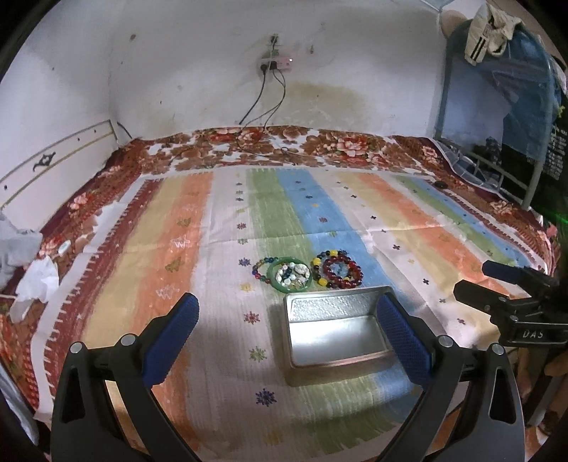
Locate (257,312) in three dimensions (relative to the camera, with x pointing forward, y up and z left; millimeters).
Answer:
(297, -111, 43)

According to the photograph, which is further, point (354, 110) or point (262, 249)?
point (354, 110)

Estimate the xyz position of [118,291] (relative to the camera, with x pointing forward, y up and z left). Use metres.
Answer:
(0.280, -0.096, 0.290)

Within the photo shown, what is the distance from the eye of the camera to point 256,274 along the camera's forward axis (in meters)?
0.357

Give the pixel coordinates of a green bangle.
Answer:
[289, 275]

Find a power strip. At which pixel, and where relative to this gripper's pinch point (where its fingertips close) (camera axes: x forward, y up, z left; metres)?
(275, 64), offset (0.717, 0.886, 0.061)

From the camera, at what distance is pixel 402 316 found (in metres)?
0.083

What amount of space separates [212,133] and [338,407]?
1.197m

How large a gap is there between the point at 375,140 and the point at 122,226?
1195mm

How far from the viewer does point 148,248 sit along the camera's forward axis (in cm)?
38.3

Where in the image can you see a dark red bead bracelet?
(343, 272)

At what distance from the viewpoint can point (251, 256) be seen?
1.299 ft

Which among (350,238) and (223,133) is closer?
(350,238)

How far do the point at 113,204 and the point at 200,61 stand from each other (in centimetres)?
87.1

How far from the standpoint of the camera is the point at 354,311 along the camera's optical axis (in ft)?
0.918

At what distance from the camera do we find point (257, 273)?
361 mm

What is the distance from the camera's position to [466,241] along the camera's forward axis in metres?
0.482

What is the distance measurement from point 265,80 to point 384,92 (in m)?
0.716

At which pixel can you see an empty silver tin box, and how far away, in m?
(337, 331), 0.275 m

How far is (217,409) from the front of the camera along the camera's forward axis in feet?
0.567

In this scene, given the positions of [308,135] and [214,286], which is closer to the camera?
[214,286]

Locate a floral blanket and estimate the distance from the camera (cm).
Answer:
(249, 142), 99.1 cm
